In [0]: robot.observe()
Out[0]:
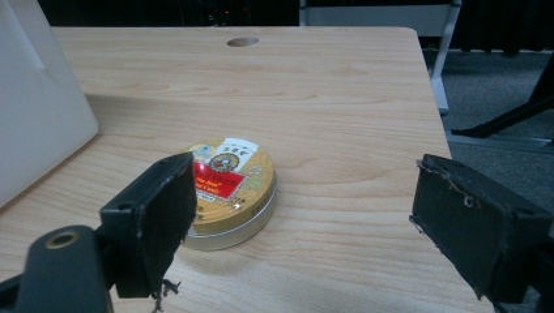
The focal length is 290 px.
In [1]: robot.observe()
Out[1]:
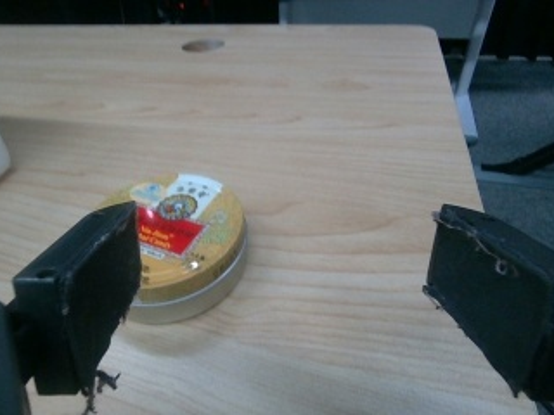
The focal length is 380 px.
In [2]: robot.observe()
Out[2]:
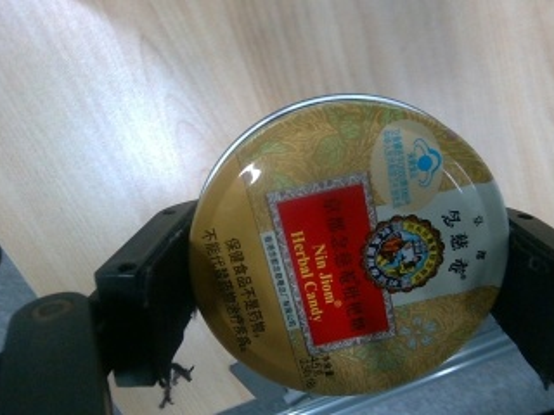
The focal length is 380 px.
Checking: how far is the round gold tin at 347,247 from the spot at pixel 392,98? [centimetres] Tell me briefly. It comes to 16.8 centimeters.
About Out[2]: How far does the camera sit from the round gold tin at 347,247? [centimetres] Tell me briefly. 7.8 centimeters, roughly.
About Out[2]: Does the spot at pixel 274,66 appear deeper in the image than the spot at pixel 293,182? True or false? True
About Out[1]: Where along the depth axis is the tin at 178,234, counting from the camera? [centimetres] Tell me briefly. 15.2 centimeters from the camera.
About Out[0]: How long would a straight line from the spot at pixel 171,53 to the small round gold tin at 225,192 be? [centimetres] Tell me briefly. 33.8 centimeters
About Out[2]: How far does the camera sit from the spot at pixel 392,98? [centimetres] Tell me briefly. 21.9 centimeters, roughly.
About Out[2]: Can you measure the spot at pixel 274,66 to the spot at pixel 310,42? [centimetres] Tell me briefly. About 2.4 centimeters, straight-line.
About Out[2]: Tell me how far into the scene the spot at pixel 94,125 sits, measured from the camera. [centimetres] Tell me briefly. It's about 21.2 centimeters away.
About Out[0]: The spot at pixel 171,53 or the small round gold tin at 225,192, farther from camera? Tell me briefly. The spot at pixel 171,53 is deeper.
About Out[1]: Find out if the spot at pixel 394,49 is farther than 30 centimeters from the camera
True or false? True
